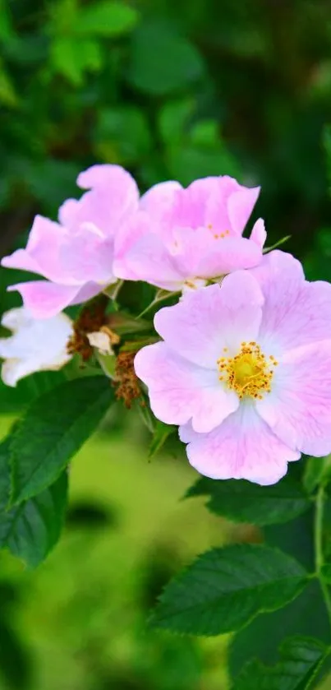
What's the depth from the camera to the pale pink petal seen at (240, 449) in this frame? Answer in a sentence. Looking through the camera, the pale pink petal seen at (240, 449) is about 30.0 centimeters away.
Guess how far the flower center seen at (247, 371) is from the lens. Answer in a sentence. The depth of the flower center seen at (247, 371) is 31.7 centimeters.
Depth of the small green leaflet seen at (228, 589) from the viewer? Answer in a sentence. The z-distance from the camera to the small green leaflet seen at (228, 589) is 33.6 centimeters.
